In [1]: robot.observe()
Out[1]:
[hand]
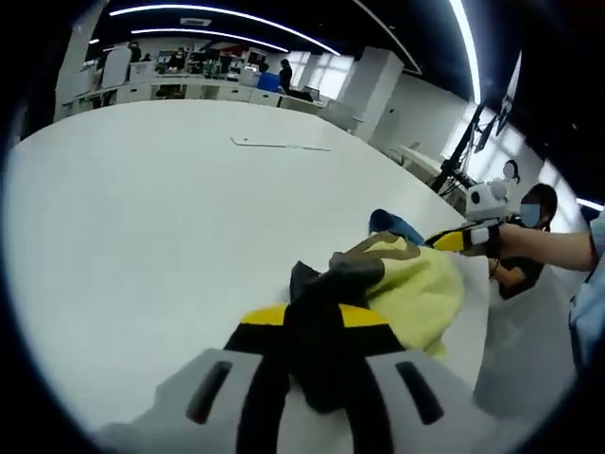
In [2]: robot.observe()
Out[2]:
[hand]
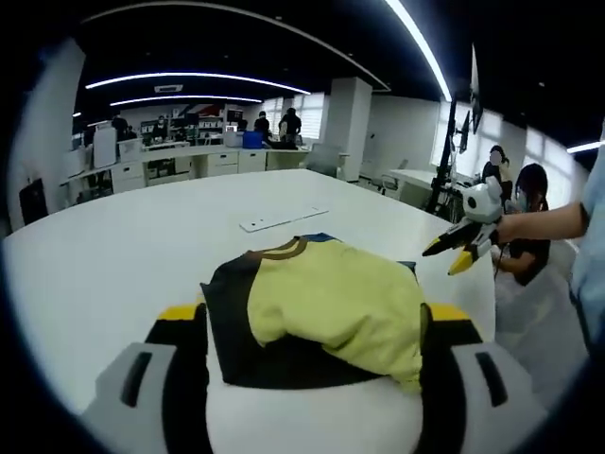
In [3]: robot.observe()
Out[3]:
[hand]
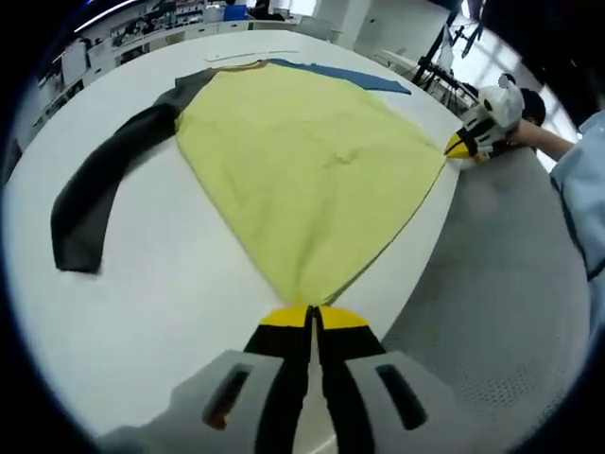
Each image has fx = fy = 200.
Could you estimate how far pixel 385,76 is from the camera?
~0.51 metres
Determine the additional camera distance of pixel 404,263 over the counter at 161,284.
~0.05 metres
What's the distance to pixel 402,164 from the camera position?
~0.24 metres
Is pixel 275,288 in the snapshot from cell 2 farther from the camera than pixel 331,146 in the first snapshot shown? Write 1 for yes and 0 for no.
0
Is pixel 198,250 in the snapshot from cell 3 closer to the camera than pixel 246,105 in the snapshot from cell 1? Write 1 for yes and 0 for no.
1
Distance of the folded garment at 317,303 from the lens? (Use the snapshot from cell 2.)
~0.26 metres
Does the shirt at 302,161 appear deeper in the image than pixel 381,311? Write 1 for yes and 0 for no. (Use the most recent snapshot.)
1
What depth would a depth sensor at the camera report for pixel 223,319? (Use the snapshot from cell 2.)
~0.22 metres
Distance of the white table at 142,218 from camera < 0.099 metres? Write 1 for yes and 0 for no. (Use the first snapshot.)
0
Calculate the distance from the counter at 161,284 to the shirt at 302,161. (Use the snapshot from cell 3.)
~0.17 metres
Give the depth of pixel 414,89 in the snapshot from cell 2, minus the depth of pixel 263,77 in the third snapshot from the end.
1.52 metres
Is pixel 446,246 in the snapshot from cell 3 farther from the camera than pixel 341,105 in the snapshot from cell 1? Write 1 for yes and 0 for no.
0
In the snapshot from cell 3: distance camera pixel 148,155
~0.16 metres
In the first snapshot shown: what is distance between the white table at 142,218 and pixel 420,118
~5.16 metres
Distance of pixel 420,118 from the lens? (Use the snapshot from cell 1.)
~3.74 metres
